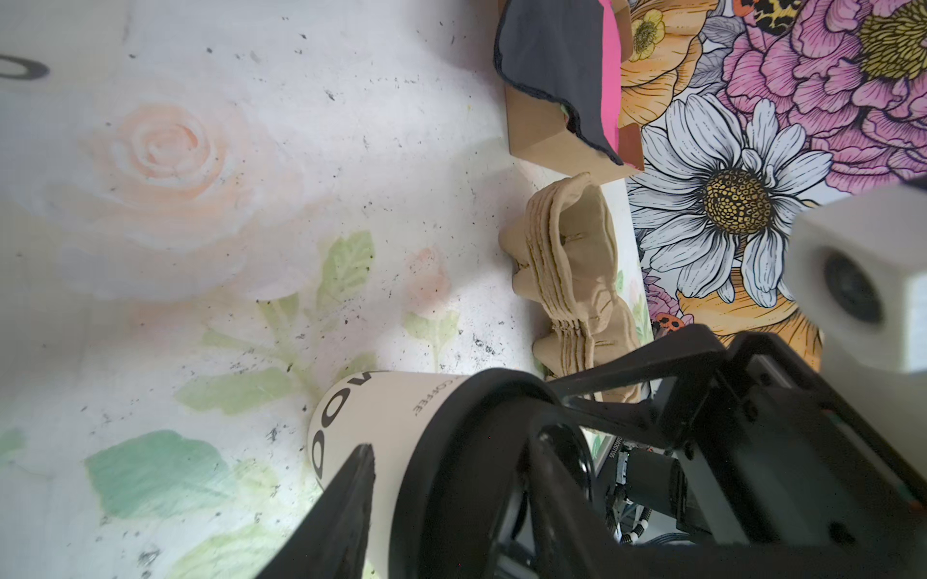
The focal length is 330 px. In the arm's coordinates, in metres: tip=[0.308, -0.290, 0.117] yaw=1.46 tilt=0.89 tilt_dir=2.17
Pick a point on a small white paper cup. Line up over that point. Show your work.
Small white paper cup: pixel (380, 416)
Where the gripper would land: (454, 464)
Offset right in the image: about 0.001 m
Offset up in the image: about 0.003 m
Image right, in the arm's axes = (cos(yaw), sin(yaw)) = (cos(1.46), sin(1.46)) = (0.111, 0.994)
Image up, in the arm's axes = (-sin(yaw), cos(yaw)) = (-0.994, 0.111)
Move = offset right * image right + offset up * image up = 0.001 * (0.111, 0.994) + 0.003 * (-0.994, 0.111) = (-0.003, 0.001) m
Goal = tip + move = (0.308, -0.290) + (-0.003, 0.001) = (0.305, -0.289) m
Length of the move = sqrt((-0.003)^2 + 0.001^2) = 0.003 m
Lined up to begin with (within 0.02 m)? 0.003 < 0.02, so yes
